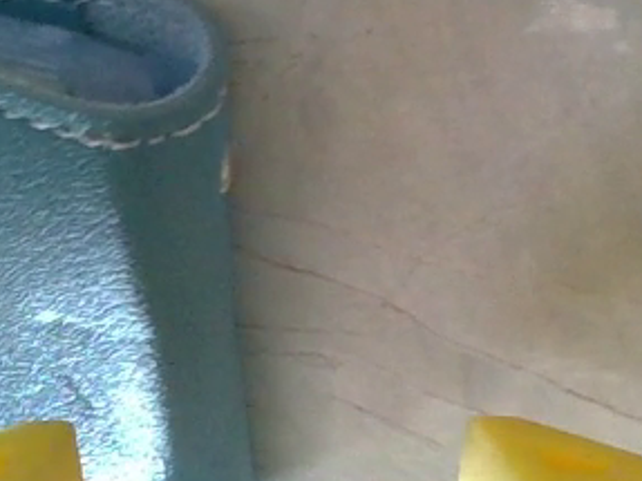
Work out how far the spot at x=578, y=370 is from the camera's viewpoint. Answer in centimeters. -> Around 10.3 centimeters.
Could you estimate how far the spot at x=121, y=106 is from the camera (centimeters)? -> Roughly 7.9 centimeters.
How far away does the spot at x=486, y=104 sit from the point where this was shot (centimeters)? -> Approximately 8.2 centimeters.
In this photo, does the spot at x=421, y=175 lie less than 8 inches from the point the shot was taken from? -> yes
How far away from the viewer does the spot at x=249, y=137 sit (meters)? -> The camera is 0.097 meters from the spot at x=249, y=137.
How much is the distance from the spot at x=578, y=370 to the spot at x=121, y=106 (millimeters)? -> Around 59 millimeters, point to point.
